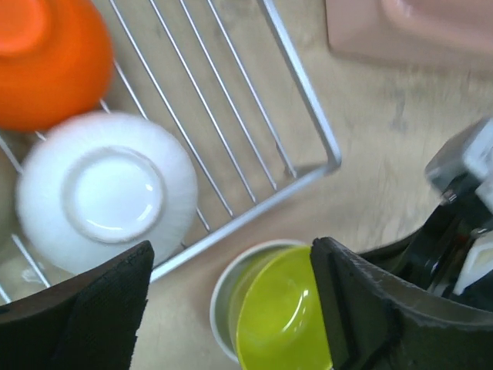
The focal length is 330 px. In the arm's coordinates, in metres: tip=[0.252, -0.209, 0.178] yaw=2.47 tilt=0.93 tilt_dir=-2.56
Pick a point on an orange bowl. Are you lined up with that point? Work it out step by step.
Orange bowl: at (20, 54)
Going straight down, the gripper lands at: (194, 228)
Gap right in the picture ≈ -0.101 m
Gap up in the picture ≈ 0.098 m
Picture right, in the arm's axes = (cos(yaw), sin(yaw)) = (cos(2.47), sin(2.47)) = (-0.783, 0.622)
Picture up, in the arm's axes = (-sin(yaw), cos(yaw)) = (-0.622, -0.783)
Move = gap right · picture right + gap up · picture up = -0.101 · (-0.783, 0.622) + 0.098 · (-0.622, -0.783) = (0.018, -0.140) m
Goal = tip + move = (0.252, -0.209) + (0.018, -0.140) = (0.270, -0.349) m
Distance to move = √(0.018² + (-0.140)²) = 0.141 m
Lined up (within 0.02 m)? 0.141 ≥ 0.02, so no
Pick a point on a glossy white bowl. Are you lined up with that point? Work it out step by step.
Glossy white bowl: at (108, 186)
Going straight down, the gripper lands at: (194, 228)
Gap right in the picture ≈ -0.055 m
Gap up in the picture ≈ 0.026 m
Picture right, in the arm's axes = (cos(yaw), sin(yaw)) = (cos(2.47), sin(2.47)) = (-0.783, 0.622)
Picture up, in the arm's axes = (-sin(yaw), cos(yaw)) = (-0.622, -0.783)
Move = gap right · picture right + gap up · picture up = -0.055 · (-0.783, 0.622) + 0.026 · (-0.622, -0.783) = (0.027, -0.055) m
Goal = tip + move = (0.252, -0.209) + (0.027, -0.055) = (0.279, -0.264) m
Distance to move = √(0.027² + (-0.055)²) = 0.061 m
Lined up (within 0.02 m)? 0.061 ≥ 0.02, so no
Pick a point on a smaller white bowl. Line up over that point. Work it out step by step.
Smaller white bowl: at (219, 304)
Going straight down, the gripper lands at: (194, 228)
Gap right in the picture ≈ 0.036 m
Gap up in the picture ≈ -0.073 m
Picture right, in the arm's axes = (cos(yaw), sin(yaw)) = (cos(2.47), sin(2.47)) = (-0.783, 0.622)
Picture up, in the arm's axes = (-sin(yaw), cos(yaw)) = (-0.622, -0.783)
Move = gap right · picture right + gap up · picture up = 0.036 · (-0.783, 0.622) + (-0.073) · (-0.622, -0.783) = (0.017, 0.080) m
Goal = tip + move = (0.252, -0.209) + (0.017, 0.080) = (0.269, -0.129) m
Distance to move = √(0.017² + 0.080²) = 0.082 m
Lined up before moving (within 0.02 m)? 0.082 ≥ 0.02, so no
